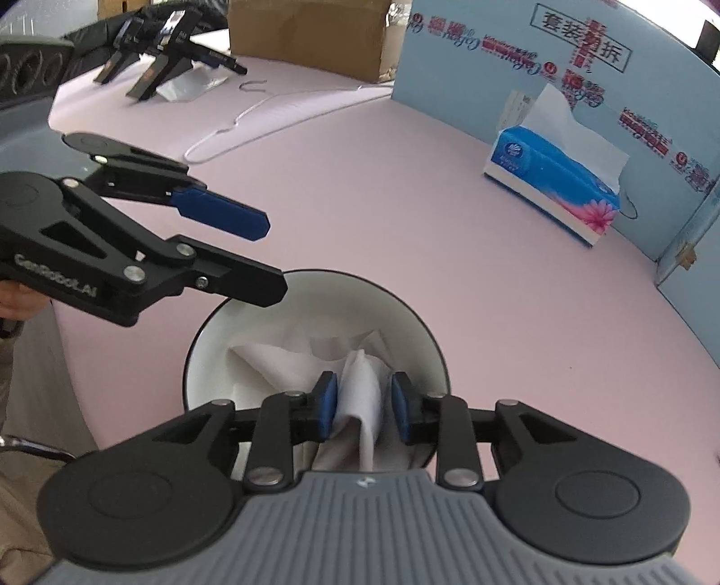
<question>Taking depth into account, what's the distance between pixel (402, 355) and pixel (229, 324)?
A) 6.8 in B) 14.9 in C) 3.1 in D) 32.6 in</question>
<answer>C) 3.1 in</answer>
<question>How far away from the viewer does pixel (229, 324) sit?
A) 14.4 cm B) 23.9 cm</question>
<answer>A) 14.4 cm</answer>
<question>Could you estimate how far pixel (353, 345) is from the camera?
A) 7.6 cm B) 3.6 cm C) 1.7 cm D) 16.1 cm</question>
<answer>D) 16.1 cm</answer>
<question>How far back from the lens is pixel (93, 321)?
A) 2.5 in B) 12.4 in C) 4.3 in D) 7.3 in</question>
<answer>D) 7.3 in</answer>
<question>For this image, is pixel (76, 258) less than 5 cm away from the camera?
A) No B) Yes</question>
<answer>A) No</answer>
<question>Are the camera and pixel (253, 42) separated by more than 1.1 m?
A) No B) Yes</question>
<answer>A) No</answer>
